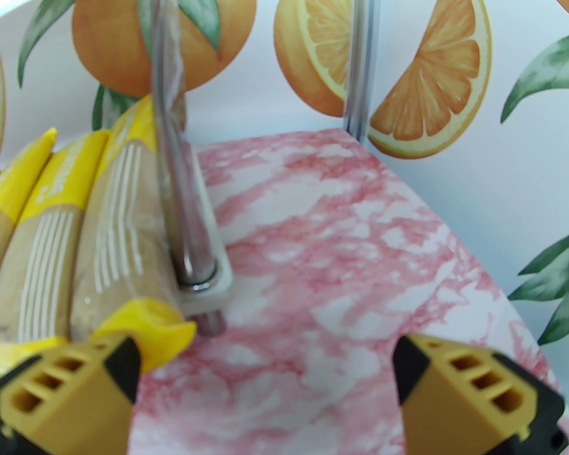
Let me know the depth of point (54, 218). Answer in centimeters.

About 15.7 cm

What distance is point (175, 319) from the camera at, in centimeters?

About 9.8 cm

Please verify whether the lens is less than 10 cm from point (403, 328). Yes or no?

No

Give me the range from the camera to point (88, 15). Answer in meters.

About 0.271 m

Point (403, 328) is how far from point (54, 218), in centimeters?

About 26.7 cm

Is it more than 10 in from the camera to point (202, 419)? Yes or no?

No

